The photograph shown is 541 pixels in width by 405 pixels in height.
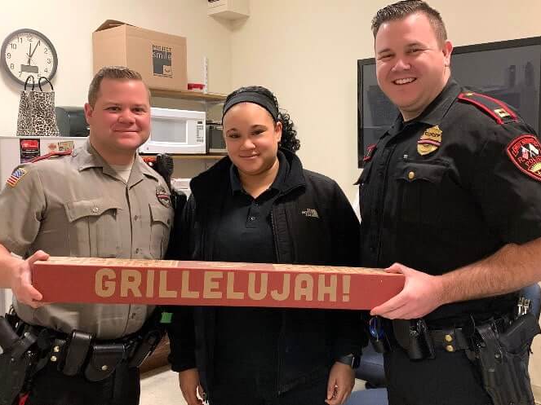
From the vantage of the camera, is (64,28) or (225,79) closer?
(64,28)

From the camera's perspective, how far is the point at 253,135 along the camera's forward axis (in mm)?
1613

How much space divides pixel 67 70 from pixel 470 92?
3.11 metres

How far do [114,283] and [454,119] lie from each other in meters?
0.95

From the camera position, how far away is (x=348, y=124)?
161 inches

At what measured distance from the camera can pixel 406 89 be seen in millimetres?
1421

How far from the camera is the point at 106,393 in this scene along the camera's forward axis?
62.7 inches

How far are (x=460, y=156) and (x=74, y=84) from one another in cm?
320

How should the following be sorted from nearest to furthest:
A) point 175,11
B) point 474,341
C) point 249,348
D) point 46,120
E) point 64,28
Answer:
point 474,341
point 249,348
point 46,120
point 64,28
point 175,11

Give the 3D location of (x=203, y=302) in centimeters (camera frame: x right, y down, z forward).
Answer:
(-17, 25, 129)

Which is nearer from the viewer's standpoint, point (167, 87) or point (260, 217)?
point (260, 217)

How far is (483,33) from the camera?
3360 millimetres

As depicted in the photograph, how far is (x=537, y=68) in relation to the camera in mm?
3077

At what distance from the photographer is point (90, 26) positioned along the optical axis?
3.86 m

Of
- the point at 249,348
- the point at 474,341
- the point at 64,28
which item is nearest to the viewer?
the point at 474,341

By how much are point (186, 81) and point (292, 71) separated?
935 mm

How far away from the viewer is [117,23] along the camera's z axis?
3.75 meters

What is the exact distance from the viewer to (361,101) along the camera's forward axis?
12.7 feet

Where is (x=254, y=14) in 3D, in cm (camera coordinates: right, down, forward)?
(-15, -170, 470)

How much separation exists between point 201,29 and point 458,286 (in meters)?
3.97

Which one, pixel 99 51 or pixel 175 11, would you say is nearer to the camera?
pixel 99 51

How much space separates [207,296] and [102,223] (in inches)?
19.3

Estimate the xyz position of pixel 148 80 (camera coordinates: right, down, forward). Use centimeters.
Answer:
(-88, -89, 379)
